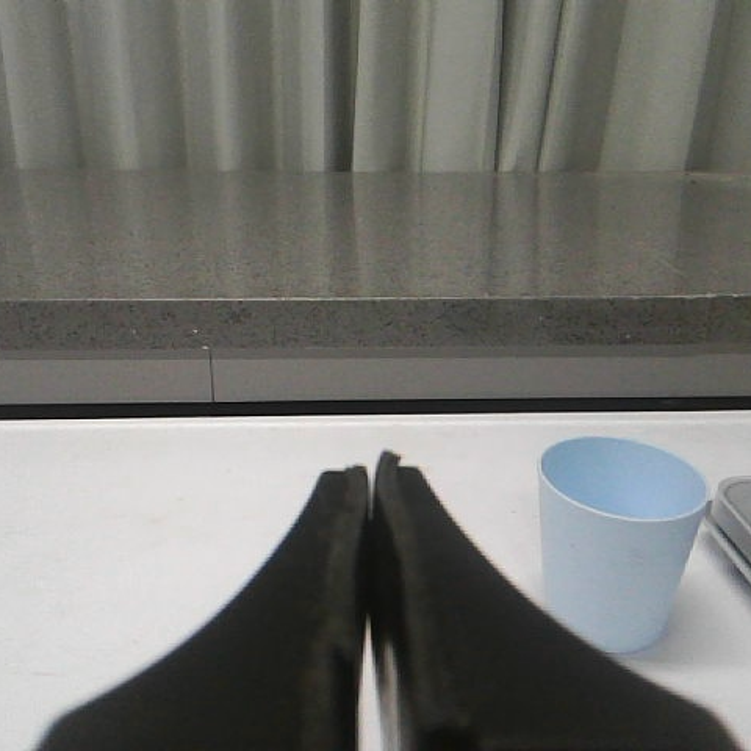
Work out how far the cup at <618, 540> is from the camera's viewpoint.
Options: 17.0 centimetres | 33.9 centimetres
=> 33.9 centimetres
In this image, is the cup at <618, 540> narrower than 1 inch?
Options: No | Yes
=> No
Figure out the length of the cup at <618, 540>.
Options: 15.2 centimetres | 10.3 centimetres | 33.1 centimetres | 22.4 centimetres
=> 10.3 centimetres
